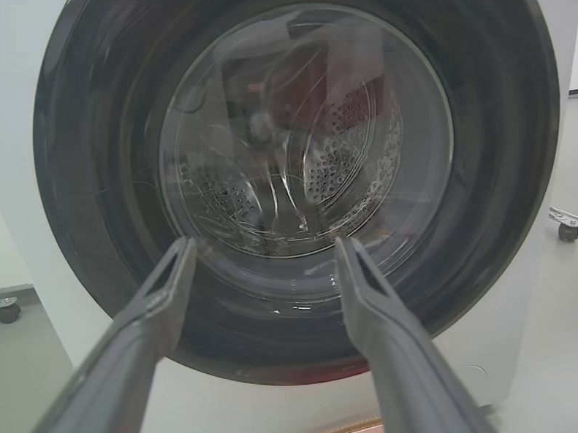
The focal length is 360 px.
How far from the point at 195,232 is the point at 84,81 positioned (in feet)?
0.55

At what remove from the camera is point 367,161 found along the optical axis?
40.4cm

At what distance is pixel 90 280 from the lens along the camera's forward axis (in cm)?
32.4

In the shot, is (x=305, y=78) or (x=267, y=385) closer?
(x=305, y=78)

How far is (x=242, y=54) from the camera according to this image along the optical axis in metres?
0.30

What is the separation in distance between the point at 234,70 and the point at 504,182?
11.63 inches

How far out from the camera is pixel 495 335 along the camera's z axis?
0.52 meters

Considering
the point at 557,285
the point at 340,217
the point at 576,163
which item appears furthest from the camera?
the point at 576,163

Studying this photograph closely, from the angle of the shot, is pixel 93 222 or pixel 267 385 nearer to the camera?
pixel 93 222

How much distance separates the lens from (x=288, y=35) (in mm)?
303

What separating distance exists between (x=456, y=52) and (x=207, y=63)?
0.22 meters

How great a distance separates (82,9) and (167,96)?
0.08 meters

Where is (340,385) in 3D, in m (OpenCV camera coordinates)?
(0.072, 0.235, 0.490)

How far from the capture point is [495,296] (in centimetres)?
48.4

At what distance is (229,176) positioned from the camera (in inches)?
14.48

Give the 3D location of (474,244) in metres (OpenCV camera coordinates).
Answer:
(0.207, 0.032, 0.415)

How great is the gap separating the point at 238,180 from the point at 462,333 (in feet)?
1.23

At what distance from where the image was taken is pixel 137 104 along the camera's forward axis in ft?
0.94

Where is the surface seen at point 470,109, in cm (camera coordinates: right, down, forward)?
(17.3, -10.3, 36.1)

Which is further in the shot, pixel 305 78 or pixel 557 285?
pixel 557 285

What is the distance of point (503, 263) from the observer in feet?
1.39

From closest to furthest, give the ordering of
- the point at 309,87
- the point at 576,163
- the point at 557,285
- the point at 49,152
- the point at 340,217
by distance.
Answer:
the point at 49,152 < the point at 309,87 < the point at 340,217 < the point at 557,285 < the point at 576,163

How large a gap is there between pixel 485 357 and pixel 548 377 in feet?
0.93
